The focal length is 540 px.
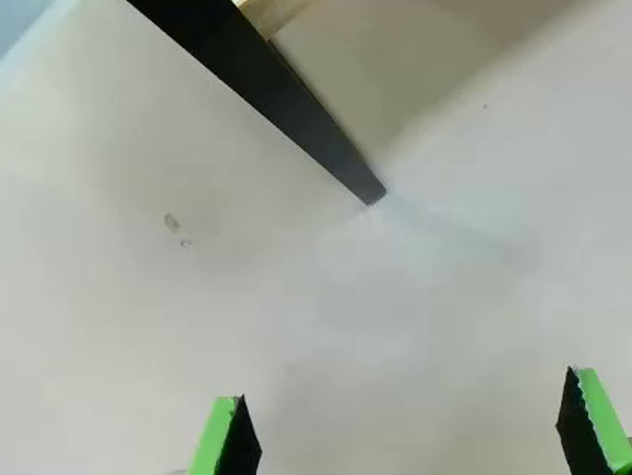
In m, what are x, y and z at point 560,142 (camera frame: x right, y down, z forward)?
(0.105, -0.043, 0.218)

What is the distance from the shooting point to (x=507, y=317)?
0.213 meters

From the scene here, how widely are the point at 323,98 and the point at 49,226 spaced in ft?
0.532

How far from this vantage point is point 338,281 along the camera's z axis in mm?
232

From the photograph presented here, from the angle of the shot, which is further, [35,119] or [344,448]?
[35,119]

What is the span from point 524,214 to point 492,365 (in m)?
0.065

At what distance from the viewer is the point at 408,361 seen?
0.724 feet

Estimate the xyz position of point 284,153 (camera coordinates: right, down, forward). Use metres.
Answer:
(-0.015, -0.038, 0.246)

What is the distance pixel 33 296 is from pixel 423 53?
236 millimetres

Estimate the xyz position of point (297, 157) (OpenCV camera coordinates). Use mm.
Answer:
(-9, -36, 244)

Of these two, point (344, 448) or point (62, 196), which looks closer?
point (344, 448)

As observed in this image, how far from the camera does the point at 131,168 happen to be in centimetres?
26.6

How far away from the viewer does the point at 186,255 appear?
0.251 metres

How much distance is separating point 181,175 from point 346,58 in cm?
9.6

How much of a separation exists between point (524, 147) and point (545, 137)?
11 millimetres

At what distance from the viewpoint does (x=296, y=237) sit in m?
0.240

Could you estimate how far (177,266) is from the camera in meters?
0.252

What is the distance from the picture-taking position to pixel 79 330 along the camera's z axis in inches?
10.28

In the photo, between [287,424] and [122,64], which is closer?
[287,424]

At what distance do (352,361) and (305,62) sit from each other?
0.139 m

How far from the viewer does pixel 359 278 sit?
230 millimetres
